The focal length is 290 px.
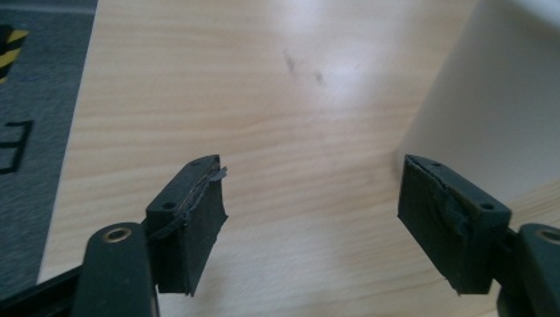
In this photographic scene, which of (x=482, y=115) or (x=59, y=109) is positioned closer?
(x=482, y=115)

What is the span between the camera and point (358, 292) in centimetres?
13.6

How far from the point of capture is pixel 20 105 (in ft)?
3.410

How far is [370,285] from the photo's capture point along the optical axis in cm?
13.9

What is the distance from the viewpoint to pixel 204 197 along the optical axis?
8.1 cm

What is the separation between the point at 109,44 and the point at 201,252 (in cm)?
21.3

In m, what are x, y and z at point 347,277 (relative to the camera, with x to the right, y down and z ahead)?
(0.033, 0.058, 0.140)

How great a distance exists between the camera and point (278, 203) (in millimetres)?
159

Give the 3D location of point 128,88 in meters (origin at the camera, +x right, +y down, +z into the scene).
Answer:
(-0.103, -0.047, 0.195)

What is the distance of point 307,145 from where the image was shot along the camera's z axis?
0.620 ft

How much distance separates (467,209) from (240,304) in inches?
3.87

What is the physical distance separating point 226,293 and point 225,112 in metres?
0.115

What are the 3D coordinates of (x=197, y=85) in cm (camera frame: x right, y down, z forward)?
(-6.0, -5.2, 20.9)

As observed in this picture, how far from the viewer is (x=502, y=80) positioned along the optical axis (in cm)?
11.9

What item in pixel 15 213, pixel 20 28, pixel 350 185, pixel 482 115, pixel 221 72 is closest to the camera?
pixel 482 115

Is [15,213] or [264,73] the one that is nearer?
[264,73]

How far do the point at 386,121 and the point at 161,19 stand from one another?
21.3cm

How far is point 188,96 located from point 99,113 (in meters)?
0.055

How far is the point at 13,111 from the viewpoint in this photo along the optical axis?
3.355 ft

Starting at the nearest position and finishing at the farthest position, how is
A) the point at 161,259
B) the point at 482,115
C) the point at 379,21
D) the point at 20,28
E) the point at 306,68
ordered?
the point at 161,259, the point at 482,115, the point at 306,68, the point at 379,21, the point at 20,28

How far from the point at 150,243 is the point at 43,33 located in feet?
5.623

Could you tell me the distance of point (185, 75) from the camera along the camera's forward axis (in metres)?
0.213

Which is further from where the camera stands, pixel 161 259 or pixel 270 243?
pixel 270 243
